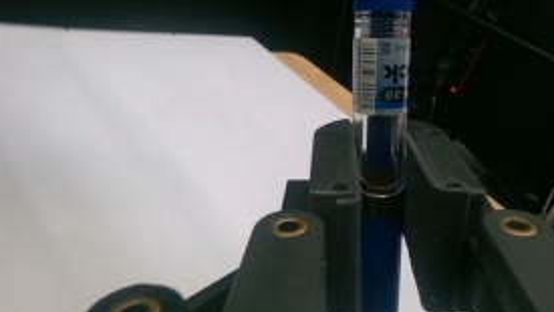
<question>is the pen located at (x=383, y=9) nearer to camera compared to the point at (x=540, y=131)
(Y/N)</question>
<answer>Y</answer>
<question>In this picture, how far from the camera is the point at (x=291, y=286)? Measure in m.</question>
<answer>Around 0.053 m.</answer>
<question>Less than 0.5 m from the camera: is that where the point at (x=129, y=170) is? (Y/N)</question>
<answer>Y</answer>
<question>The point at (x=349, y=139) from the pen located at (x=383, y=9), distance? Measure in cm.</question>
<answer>Around 2.5 cm.</answer>
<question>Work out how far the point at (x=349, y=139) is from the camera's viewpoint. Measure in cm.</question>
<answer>Around 8.4 cm.</answer>
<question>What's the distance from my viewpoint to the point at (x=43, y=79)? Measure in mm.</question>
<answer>The depth is 397 mm.</answer>
